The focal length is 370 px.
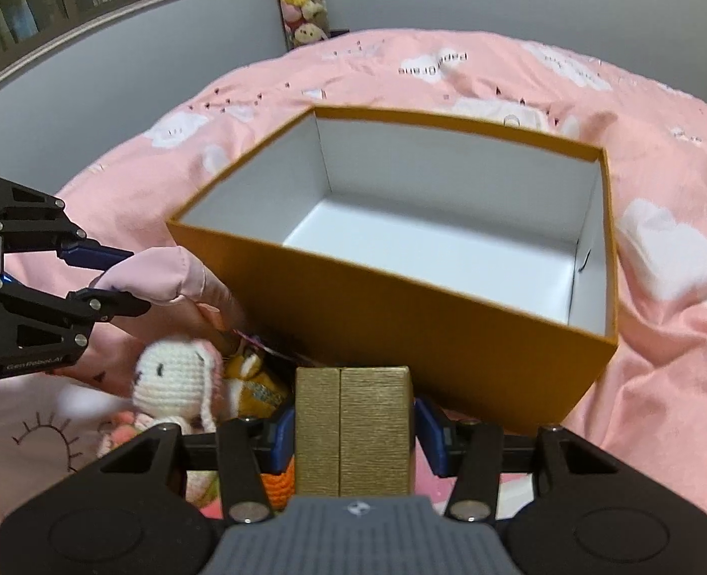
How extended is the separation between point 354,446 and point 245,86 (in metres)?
0.87

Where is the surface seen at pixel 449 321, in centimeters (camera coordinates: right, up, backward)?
(4.7, -1.6, -18.1)

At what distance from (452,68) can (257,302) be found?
2.254 feet

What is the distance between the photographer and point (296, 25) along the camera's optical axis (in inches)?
73.23

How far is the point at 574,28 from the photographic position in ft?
4.43

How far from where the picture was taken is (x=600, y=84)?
0.66 meters

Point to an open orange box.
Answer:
[443,317]

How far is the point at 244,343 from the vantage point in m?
0.26

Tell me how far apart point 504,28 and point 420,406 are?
217.8 cm

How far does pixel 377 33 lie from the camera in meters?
1.12

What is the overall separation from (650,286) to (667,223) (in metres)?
0.08

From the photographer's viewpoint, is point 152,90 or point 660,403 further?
point 152,90

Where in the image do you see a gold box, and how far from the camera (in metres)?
[352, 433], 0.118 metres

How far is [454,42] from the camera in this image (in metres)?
0.74

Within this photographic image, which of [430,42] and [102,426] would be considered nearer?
[102,426]

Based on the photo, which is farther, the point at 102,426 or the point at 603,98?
the point at 603,98

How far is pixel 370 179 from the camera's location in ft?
1.36

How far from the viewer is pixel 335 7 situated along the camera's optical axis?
1850mm

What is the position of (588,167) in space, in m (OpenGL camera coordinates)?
(0.206, 0.110, -0.275)
